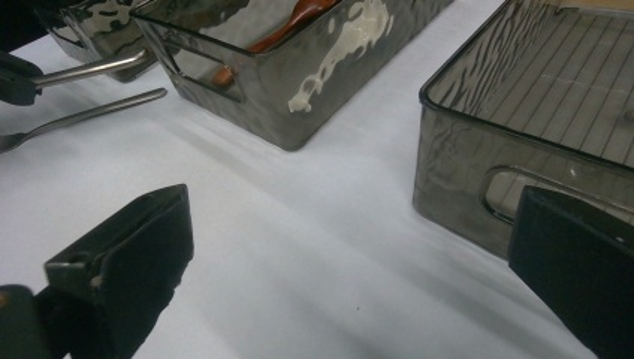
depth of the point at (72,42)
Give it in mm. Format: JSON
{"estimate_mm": 338}

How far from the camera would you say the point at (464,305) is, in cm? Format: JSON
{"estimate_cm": 14.8}

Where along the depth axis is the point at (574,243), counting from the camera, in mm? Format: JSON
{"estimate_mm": 66}

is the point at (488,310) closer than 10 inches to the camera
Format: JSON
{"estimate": true}

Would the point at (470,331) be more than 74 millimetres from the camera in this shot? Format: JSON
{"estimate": true}

